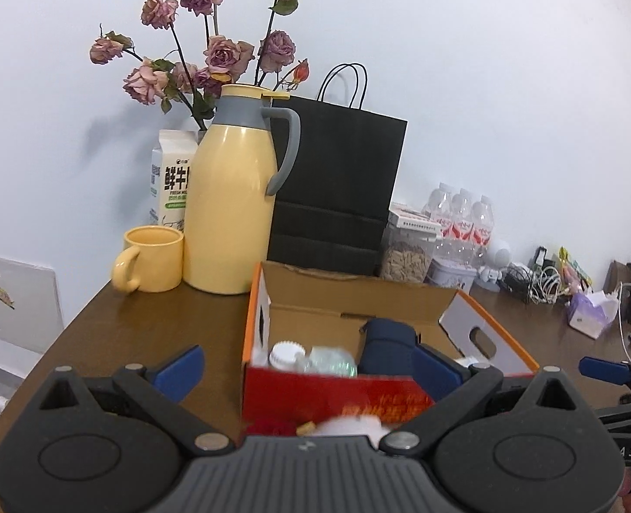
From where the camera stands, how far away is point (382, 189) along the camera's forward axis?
0.600 metres

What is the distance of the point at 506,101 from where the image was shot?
2.194 feet

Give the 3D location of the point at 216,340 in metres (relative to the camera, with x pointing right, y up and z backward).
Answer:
(-0.121, -0.102, -0.373)

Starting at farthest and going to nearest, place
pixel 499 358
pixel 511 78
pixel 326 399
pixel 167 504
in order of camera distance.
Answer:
pixel 511 78
pixel 499 358
pixel 326 399
pixel 167 504

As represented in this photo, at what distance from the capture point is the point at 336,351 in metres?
0.304

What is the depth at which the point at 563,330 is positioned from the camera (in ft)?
1.948

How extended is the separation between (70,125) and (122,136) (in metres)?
0.167

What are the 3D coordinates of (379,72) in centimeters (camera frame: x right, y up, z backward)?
(14.4, 40.8, -63.0)

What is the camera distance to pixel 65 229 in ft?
2.164

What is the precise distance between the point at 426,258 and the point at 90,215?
793 mm

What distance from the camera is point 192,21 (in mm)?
541

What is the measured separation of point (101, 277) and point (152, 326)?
0.499 metres

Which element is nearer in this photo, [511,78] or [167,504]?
[167,504]

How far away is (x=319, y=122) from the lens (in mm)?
565

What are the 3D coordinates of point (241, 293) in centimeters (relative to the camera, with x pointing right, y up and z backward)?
(-11.4, -5.7, -49.2)

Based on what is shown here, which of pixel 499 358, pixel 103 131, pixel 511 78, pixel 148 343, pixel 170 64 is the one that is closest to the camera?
pixel 148 343

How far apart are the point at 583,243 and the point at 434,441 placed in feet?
3.926

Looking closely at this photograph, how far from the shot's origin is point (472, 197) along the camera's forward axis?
28.14 inches

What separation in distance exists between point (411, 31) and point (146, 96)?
0.583 m

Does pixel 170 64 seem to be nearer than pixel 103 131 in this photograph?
Yes

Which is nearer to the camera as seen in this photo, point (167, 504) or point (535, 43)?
point (167, 504)

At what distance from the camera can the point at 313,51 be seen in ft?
1.971

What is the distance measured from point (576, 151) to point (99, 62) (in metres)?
1.245
